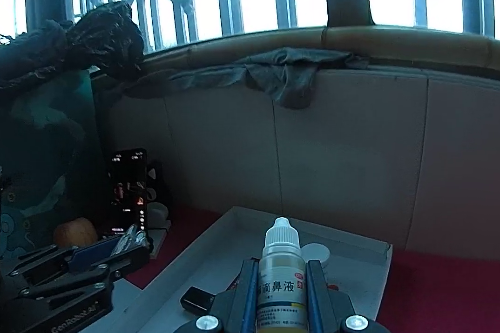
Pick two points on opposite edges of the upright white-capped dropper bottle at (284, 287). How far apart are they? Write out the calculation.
Actual size ≈ 1.8 cm
Endpoints: (258, 287), (305, 287)
Size in pixels = 305 - 258 = 47 px
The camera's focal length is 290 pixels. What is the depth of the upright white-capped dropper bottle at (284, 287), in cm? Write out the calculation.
Depth = focal length × actual size / size in pixels = 290 × 1.8 / 47 = 11.1 cm
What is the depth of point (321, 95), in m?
0.336
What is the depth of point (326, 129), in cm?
35.6
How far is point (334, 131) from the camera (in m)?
0.354
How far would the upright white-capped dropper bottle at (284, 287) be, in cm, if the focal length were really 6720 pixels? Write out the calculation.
Depth = focal length × actual size / size in pixels = 6720 × 1.8 / 47 = 257.4 cm
